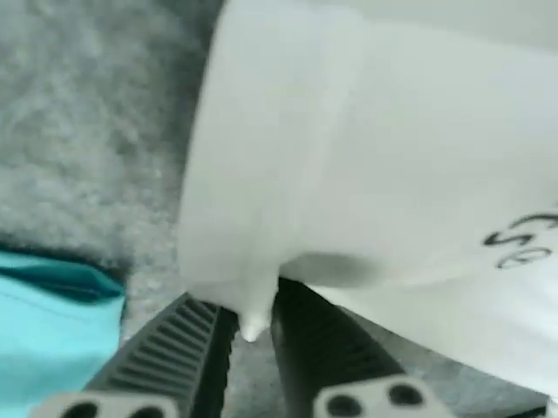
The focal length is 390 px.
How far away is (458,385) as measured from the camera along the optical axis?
0.19 meters

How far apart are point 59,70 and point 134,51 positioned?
0.045 ft

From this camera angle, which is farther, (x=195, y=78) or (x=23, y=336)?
(x=23, y=336)

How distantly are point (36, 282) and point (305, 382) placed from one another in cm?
7.5

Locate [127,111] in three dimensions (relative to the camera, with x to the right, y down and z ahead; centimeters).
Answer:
(-2.8, -1.8, 7.4)

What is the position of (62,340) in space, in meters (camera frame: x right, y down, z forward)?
(-0.068, 0.041, 0.124)

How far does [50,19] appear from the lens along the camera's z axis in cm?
6.1

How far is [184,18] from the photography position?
0.202ft

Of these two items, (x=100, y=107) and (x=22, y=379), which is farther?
(x=22, y=379)

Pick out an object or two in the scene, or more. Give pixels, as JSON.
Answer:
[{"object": "white shirt", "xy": [375, 148]}]

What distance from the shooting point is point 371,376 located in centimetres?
8.4

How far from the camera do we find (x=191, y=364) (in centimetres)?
8.6

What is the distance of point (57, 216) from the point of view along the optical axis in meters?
0.09

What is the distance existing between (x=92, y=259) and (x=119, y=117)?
5.0 cm

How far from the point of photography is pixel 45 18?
61mm

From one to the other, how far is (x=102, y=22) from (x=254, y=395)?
0.18 meters

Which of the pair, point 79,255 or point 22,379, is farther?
point 22,379

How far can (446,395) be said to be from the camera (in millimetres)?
202
